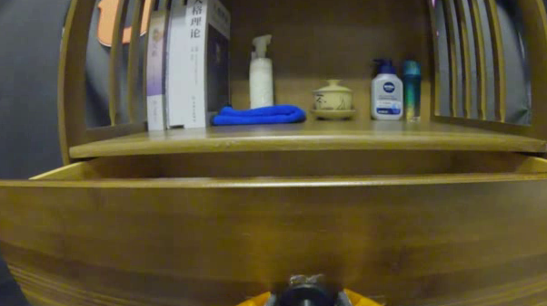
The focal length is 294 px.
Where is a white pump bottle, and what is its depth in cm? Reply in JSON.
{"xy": [262, 75], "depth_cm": 50.8}
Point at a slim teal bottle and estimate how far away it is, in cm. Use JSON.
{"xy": [411, 91], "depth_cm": 54.6}
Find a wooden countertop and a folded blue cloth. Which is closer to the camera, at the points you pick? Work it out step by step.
Wooden countertop: at (305, 138), depth: about 24.5 cm
Folded blue cloth: at (259, 114), depth: about 43.6 cm
Compare the depths: 24.5 < 43.6
Closer: wooden countertop
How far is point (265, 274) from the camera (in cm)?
14.4
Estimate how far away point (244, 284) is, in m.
0.145
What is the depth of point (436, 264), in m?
0.149
